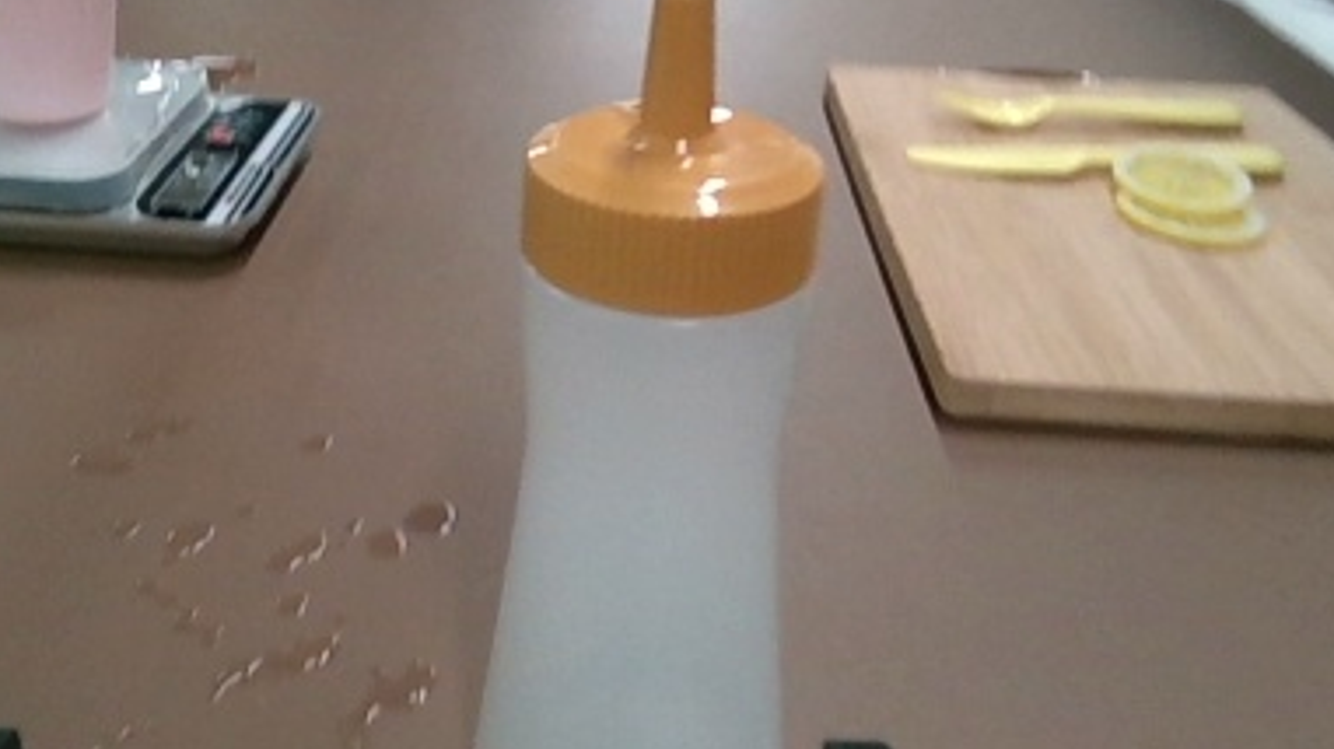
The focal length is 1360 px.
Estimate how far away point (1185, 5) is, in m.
0.947
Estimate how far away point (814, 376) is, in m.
0.483
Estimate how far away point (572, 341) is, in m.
0.238
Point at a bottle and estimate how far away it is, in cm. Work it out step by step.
Location: (628, 740)
Endpoints: (526, 405), (778, 422)
Size in the image = √((778 - 526)² + (422 - 405)²) = 253 px
Actual size ≈ 4.7 cm
Depth = focal length × actual size / size in the image = 1360 × 4.7 / 253 = 25.3 cm
